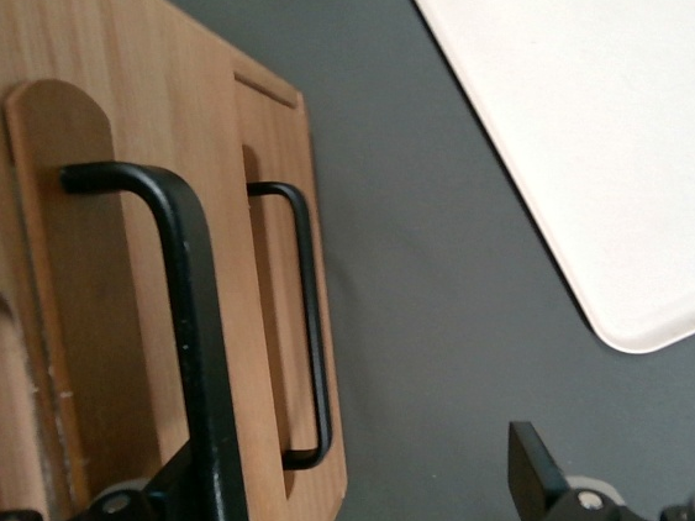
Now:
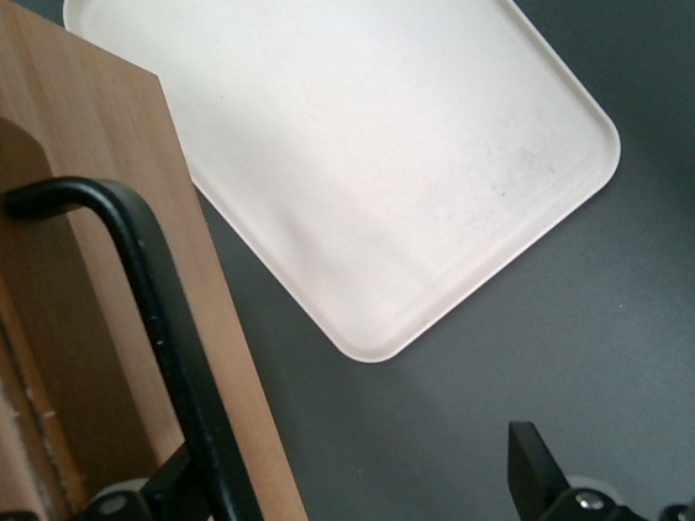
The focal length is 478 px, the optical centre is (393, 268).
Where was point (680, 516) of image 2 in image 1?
on the gripper
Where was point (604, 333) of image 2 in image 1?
out of view
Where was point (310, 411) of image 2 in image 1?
[535, 390]
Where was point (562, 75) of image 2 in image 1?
out of view
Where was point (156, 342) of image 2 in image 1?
on the gripper
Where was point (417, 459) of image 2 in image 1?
[638, 464]
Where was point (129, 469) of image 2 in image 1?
moved
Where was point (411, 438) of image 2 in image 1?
[638, 441]
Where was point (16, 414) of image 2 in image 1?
moved
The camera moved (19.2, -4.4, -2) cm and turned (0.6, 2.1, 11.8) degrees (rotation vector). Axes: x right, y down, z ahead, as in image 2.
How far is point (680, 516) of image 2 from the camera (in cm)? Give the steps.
Same point in image 1: it moves with the camera, so can't triangulate
Estimated depth ≈ 9.0 cm
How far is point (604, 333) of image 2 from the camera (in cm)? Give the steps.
Same point in image 1: out of view, so can't triangulate
Estimated depth ≈ 37.4 cm
